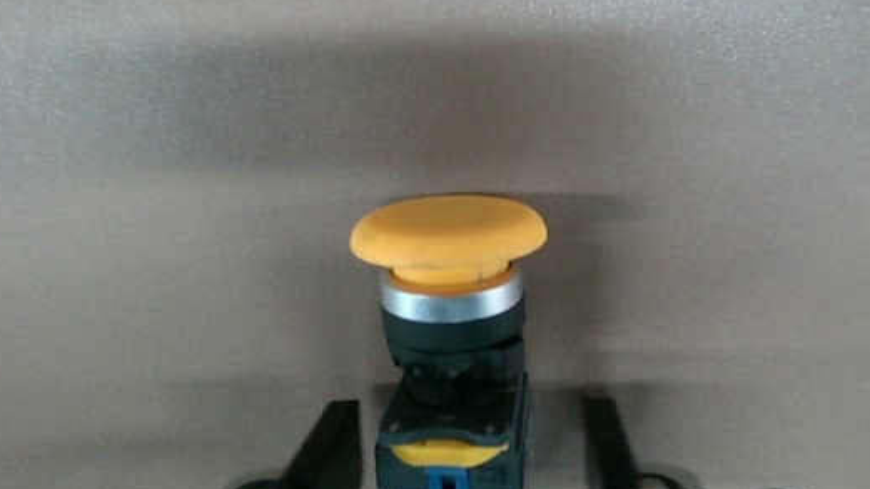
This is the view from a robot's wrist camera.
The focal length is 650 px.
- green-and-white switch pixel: green-and-white switch not found
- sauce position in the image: sauce not visible
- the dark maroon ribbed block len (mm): no dark maroon ribbed block in view
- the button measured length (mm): 40
